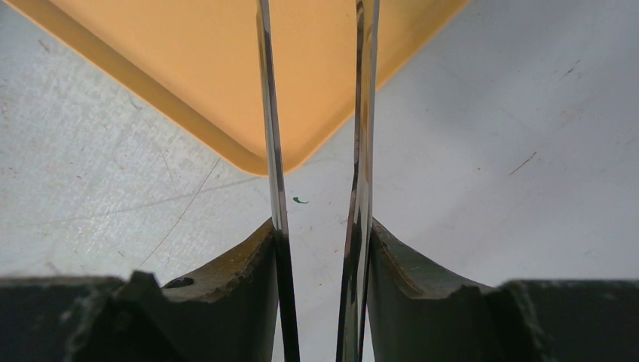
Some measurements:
So how far away from us is pixel 459,166 in this picture in cm? Tell me briefly.
Pixel 459,166 sits 25.3 centimetres from the camera.
is pixel 45,100 further away than 9 centimetres from cam
yes
What's the straight distance from pixel 459,166 over to pixel 284,187 in cm? Tell me briefly.
The segment joining pixel 459,166 and pixel 284,187 has a length of 13.7 centimetres.
closest to cam between pixel 87,49 and pixel 558,70? Tell me briefly.
Of pixel 87,49 and pixel 558,70, the camera is closer to pixel 87,49.
depth from camera for pixel 570,32
Answer in cm. Tell me briefly.
The camera is separated from pixel 570,32 by 20.7 centimetres.
Is pixel 284,187 out past 50 centimetres from the camera?
no
How long would a straight line from pixel 87,49 to pixel 45,100 be in cm? Tell me briefly.
Measured in 3D, the distance from pixel 87,49 to pixel 45,100 is 5.4 centimetres.
